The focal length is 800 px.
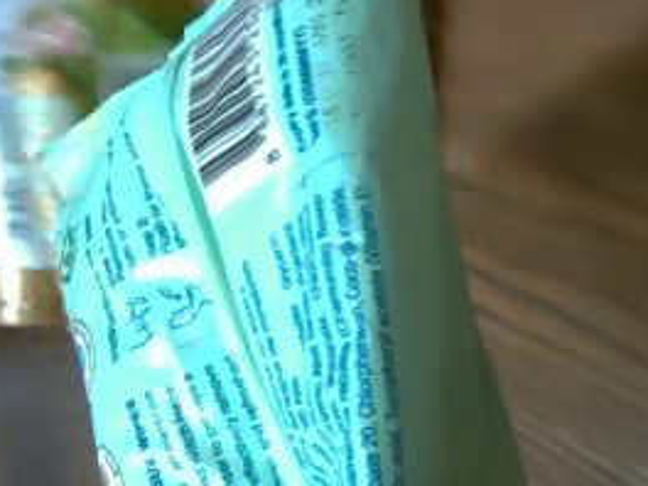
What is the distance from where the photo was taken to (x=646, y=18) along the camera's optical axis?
183 millimetres

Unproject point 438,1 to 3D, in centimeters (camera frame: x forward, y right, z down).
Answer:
(23.0, 3.3, -6.8)

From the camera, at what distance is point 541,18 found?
0.671 ft

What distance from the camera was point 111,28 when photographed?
0.945 ft

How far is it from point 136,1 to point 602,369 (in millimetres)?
201

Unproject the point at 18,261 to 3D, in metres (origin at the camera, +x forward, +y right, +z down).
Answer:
(0.359, -0.130, 0.009)

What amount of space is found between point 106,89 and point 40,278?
107 mm

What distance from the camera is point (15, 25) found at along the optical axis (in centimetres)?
35.6

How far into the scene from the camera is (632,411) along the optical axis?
0.19m

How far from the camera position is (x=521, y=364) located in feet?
0.71

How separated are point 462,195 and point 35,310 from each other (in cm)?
21.7

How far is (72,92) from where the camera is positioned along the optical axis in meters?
0.29

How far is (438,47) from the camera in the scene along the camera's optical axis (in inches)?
9.11

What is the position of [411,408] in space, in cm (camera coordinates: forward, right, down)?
(7.7, 0.9, 1.6)

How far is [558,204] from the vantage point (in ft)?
0.67

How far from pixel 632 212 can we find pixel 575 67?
1.55 inches
